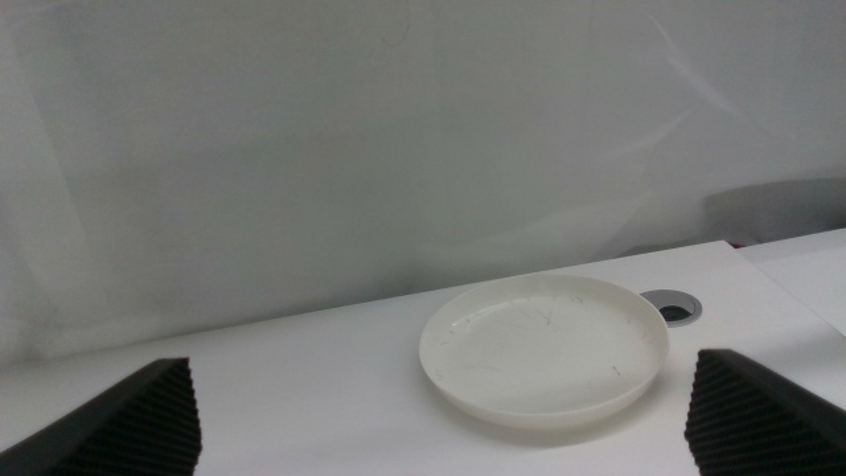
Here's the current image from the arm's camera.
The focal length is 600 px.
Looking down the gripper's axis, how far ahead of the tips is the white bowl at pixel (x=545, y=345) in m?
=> 0.304 meters.
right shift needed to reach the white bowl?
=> Yes.
